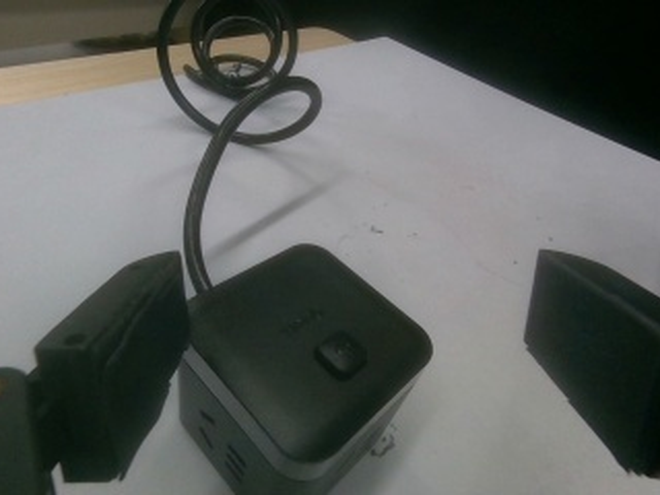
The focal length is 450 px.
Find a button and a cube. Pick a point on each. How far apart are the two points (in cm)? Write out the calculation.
Button: pixel (341, 357), depth ≈ 12.4 cm
Cube: pixel (310, 345), depth ≈ 12.7 cm
Gap in the image plane ≈ 0.9 cm
Depth gap = 12.7 − 12.4 = 0.3 cm
Straight-line distance = √(gap in the image plane² + depth gap²) = √(0.9² + 0.3²) = 0.9 cm
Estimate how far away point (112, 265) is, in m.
0.208
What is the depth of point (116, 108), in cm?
30.9
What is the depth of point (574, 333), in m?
0.085
